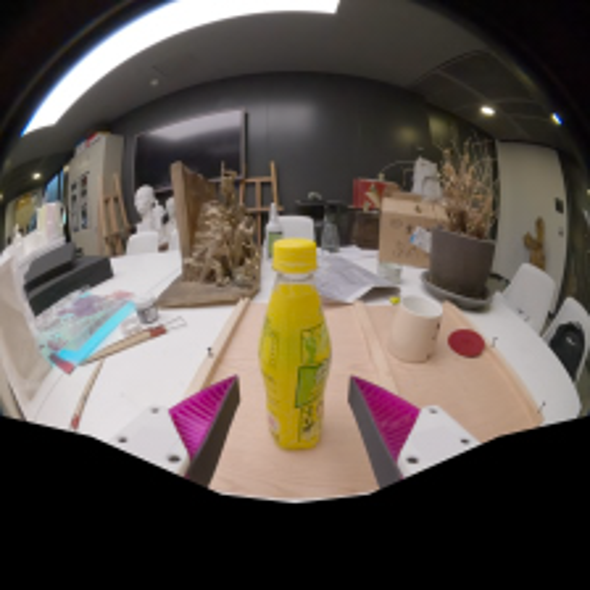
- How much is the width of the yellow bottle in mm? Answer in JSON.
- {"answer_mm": 53}
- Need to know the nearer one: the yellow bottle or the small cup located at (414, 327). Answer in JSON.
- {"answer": "yellow bottle"}
